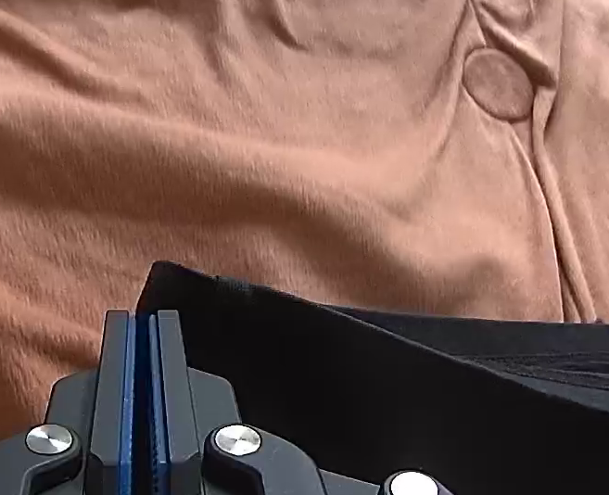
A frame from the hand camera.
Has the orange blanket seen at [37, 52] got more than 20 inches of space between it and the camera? No
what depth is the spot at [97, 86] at I'd say 9.9 inches.
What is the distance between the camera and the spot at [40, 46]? I'd say 9.9 inches.
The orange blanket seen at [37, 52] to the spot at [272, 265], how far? About 6.3 inches, straight-line.
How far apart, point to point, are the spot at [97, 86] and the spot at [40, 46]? Roughly 1.6 inches.
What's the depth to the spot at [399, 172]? 10.7 inches from the camera.
